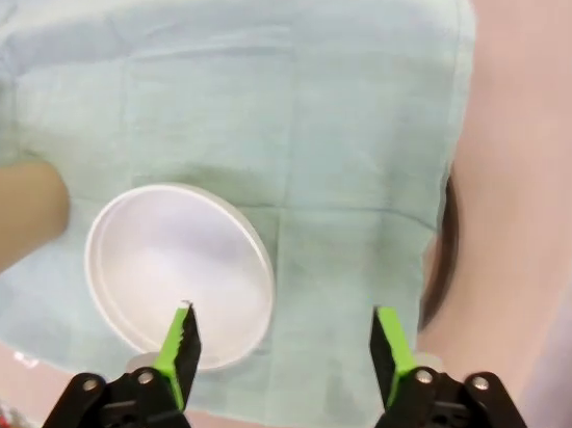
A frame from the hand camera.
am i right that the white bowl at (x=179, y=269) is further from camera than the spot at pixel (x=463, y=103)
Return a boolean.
True
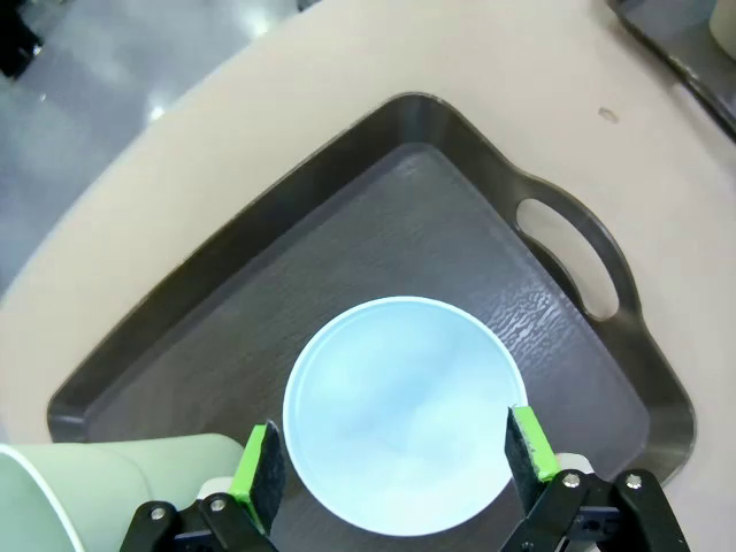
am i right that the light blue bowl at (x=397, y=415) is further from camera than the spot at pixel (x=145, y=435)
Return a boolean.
False
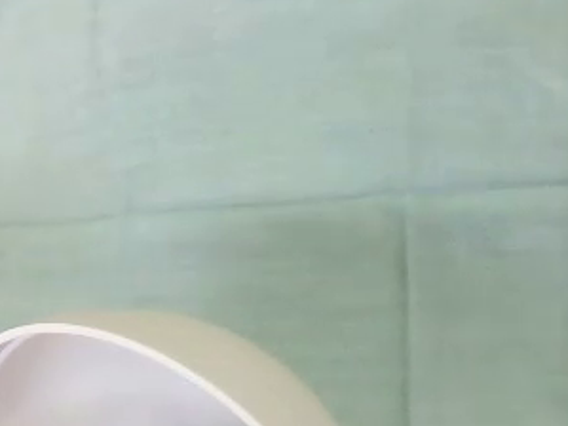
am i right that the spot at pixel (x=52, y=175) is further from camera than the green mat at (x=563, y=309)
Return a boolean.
True
